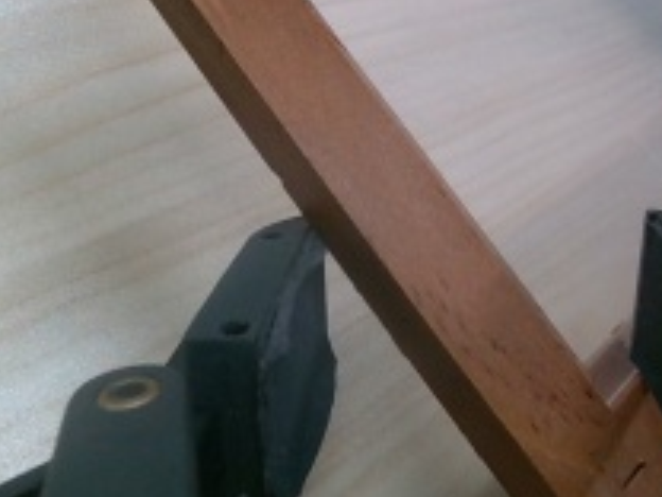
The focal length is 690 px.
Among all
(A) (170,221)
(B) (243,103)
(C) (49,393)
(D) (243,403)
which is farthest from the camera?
(A) (170,221)

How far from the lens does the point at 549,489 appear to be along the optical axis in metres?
0.079

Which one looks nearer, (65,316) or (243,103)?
(243,103)

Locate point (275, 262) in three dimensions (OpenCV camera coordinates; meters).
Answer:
(-0.006, 0.002, 0.085)

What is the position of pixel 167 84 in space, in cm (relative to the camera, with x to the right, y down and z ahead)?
(-3.7, -3.8, 16.2)

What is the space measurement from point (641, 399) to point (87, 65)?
131 millimetres

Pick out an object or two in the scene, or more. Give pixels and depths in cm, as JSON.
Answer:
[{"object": "wooden rail", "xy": [380, 189], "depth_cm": 9.4}]

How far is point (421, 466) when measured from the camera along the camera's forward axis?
0.136 metres

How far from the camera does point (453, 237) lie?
0.096 metres

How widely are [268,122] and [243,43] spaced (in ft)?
0.040

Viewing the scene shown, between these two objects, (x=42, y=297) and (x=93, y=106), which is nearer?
(x=42, y=297)

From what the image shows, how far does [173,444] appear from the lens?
0.060m

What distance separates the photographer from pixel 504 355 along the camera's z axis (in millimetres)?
87

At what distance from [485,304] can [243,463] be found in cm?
3.7

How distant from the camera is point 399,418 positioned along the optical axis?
0.457ft

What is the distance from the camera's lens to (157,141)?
153 millimetres

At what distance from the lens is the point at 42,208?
136 millimetres
